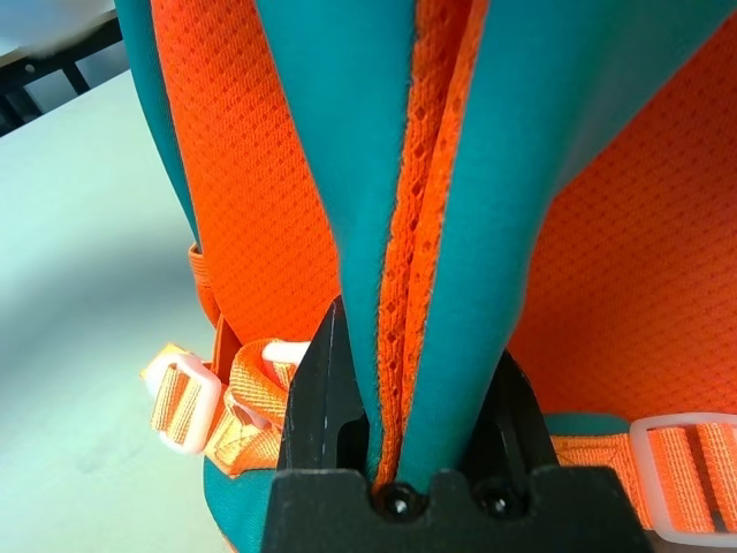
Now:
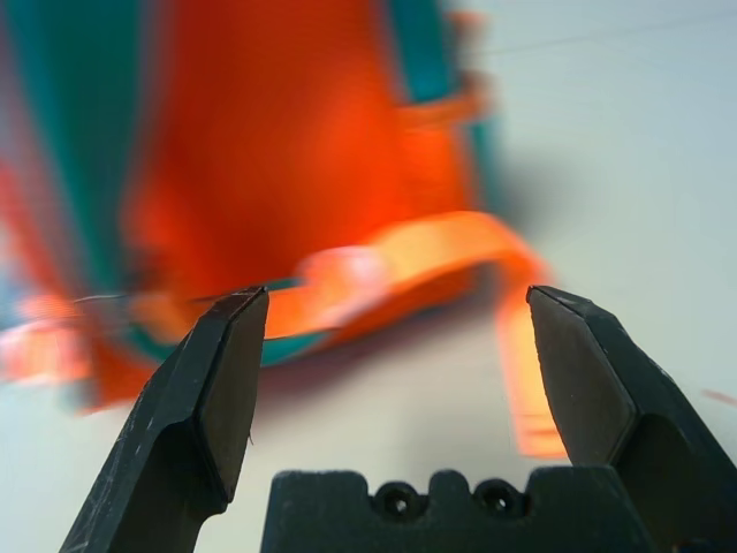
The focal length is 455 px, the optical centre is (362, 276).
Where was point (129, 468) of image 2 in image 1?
on the gripper
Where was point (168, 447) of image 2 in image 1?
on the gripper
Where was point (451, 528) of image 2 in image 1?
on the gripper
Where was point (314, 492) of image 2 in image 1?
on the gripper
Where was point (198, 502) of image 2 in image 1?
on the gripper
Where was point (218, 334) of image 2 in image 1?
on the gripper
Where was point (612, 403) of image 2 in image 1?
on the gripper
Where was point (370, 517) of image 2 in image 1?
on the gripper
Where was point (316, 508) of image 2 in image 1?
on the gripper
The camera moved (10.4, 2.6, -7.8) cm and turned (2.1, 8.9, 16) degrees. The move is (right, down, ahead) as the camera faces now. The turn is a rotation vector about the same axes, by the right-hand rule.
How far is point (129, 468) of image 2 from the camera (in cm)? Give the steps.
Same point in image 1: it moves with the camera, so can't triangulate
Depth ≈ 6.8 cm
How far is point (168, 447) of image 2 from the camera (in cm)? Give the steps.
Same point in image 1: it moves with the camera, so can't triangulate
Depth ≈ 7.4 cm
